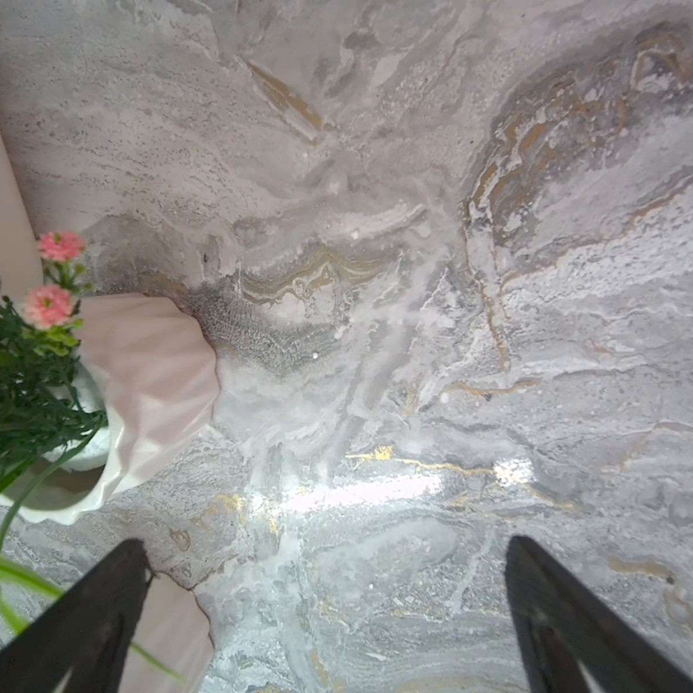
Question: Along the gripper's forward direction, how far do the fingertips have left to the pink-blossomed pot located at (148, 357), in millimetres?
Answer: Approx. 87 millimeters.

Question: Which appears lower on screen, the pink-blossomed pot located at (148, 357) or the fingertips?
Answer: The fingertips.

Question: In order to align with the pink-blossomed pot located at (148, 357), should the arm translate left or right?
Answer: Left.

